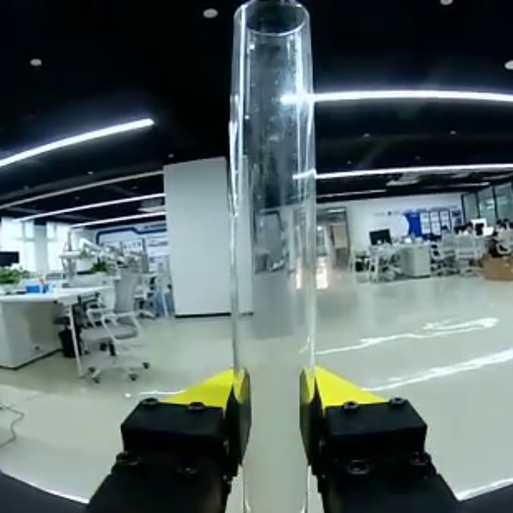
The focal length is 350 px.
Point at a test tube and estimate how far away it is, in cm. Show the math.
Position in the image: (270, 123)
Endpoints: (232, 300), (315, 300)
Span in the image = 315 - 232 = 83 px
Physical span ≈ 2.2 cm
Distance from the camera = focal length * physical span / span in the image = 350 * 2.2 / 83 = 9.3 cm
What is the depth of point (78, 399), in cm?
208.9
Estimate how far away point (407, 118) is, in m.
4.62
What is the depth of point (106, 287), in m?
3.26
